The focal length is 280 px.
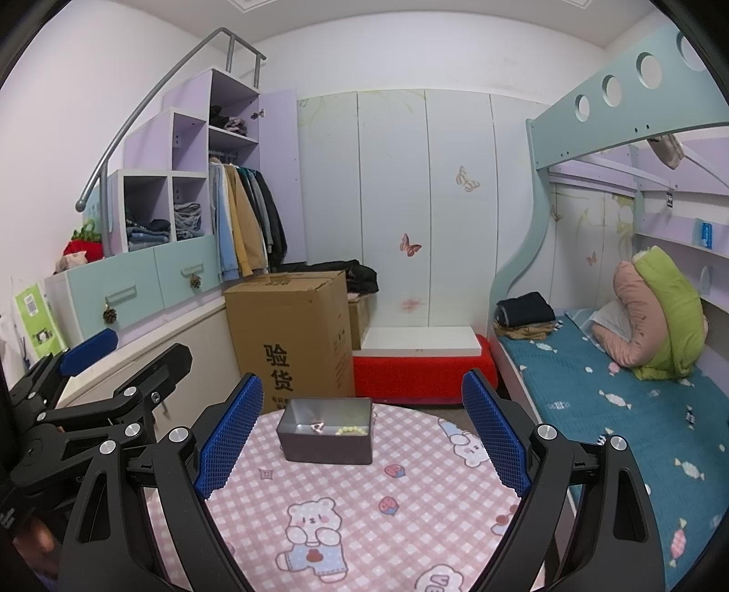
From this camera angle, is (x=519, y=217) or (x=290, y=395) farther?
(x=519, y=217)

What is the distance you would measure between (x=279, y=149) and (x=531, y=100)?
161.2 centimetres

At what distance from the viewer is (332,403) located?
468mm

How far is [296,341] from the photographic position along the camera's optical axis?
106.4 cm

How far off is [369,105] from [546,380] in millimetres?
1719

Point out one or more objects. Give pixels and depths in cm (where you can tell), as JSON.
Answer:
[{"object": "teal sheet", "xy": [615, 387]}, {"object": "bracelet", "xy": [349, 431]}, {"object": "tin", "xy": [326, 444], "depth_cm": 38.2}]

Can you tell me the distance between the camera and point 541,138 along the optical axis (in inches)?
42.74

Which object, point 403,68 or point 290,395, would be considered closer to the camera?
point 290,395

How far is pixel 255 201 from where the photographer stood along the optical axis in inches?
53.76

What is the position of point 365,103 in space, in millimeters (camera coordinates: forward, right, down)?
(1381, 38, -1196)

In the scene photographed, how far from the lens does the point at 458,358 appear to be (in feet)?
4.53

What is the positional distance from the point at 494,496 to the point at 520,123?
5.939 feet

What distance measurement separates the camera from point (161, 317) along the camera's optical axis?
2.880ft

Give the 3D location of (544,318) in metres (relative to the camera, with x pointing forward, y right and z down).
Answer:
(1.284, 0.997, 0.079)

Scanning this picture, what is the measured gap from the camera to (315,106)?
1.43 metres

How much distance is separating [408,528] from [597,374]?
1.18 m

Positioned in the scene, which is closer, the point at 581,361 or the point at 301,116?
the point at 581,361

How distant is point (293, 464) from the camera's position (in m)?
0.40
